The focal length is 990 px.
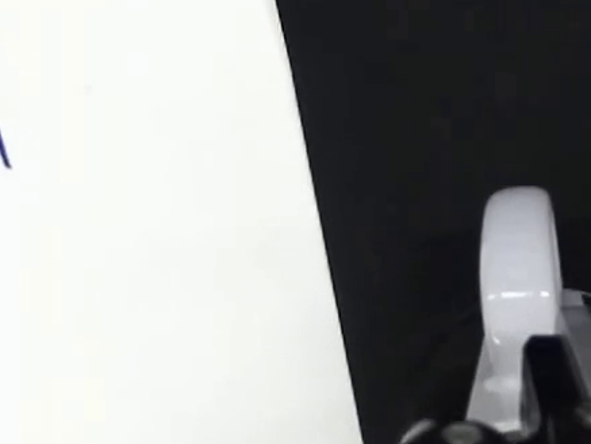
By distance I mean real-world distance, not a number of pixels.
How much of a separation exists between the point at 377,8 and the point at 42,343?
0.165 metres

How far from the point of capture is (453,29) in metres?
0.292

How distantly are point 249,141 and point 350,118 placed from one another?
0.034m

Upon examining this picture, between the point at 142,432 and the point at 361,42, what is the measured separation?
6.25 inches

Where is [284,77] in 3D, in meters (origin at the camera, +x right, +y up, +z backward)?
(-0.003, 0.044, -0.309)

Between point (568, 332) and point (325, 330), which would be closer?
point (568, 332)

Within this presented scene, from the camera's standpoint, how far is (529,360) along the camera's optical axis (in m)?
0.159

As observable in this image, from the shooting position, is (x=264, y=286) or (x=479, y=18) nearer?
(x=479, y=18)

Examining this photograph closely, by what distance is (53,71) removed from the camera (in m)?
0.328

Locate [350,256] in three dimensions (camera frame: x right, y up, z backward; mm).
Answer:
(18, -11, -320)

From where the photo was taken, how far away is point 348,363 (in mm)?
331

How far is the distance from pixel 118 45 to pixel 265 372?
117 millimetres

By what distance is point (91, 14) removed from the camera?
319 mm

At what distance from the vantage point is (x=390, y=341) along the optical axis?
1.065 ft

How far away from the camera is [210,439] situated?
1.153 feet

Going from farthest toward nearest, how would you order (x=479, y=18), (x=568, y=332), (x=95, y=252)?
(x=95, y=252) → (x=479, y=18) → (x=568, y=332)

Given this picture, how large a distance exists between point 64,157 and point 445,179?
12.5 cm

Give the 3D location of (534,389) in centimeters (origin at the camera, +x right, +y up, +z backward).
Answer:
(3.7, -2.6, -15.0)

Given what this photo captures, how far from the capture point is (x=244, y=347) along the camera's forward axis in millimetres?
338

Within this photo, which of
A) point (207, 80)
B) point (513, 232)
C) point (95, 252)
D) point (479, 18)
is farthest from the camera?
point (95, 252)

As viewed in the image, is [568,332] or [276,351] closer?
[568,332]

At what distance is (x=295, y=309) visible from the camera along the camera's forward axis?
33.0cm

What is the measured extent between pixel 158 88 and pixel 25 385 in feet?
0.395
